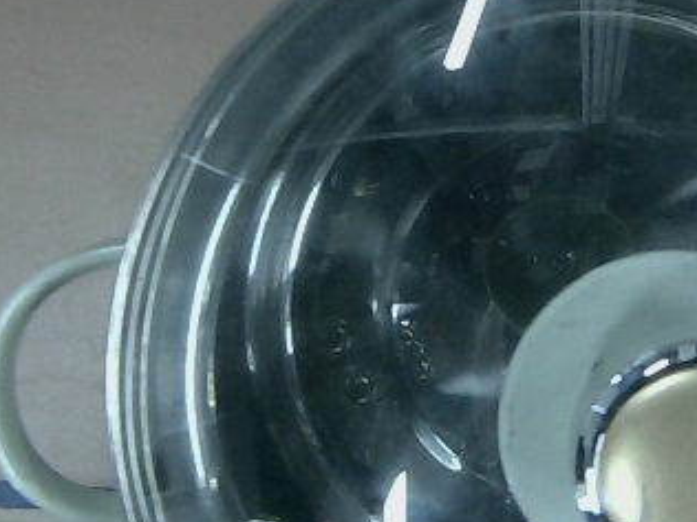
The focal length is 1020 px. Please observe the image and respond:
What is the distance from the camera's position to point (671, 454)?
0.575ft

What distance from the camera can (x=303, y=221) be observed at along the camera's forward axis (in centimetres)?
27.1

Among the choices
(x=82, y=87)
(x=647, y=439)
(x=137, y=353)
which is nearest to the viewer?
(x=647, y=439)

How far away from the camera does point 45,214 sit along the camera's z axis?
0.378 meters

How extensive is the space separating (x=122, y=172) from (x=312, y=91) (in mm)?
148

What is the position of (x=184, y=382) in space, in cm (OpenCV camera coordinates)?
(-3.8, 2.8, 24.9)

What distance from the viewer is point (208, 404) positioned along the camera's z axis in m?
0.254

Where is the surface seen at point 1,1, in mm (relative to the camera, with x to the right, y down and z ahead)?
(-119, -90, 368)

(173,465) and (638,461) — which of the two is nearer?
(638,461)

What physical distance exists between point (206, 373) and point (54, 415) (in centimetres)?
15.7

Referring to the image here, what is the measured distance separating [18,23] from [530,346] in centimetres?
24.5

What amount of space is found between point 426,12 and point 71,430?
0.734ft

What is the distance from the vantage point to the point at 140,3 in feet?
1.191

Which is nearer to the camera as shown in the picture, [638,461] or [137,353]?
[638,461]

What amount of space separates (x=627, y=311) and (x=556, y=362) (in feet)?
0.056

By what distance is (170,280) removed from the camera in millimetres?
243

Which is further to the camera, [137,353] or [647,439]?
[137,353]

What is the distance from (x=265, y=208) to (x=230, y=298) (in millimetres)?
24

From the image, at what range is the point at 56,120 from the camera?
0.372m

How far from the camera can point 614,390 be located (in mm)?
179

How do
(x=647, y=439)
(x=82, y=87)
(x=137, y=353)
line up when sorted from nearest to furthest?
(x=647, y=439)
(x=137, y=353)
(x=82, y=87)

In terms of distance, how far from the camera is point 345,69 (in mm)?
244

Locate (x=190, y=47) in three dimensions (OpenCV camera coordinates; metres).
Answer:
(-0.055, -0.075, 0.364)
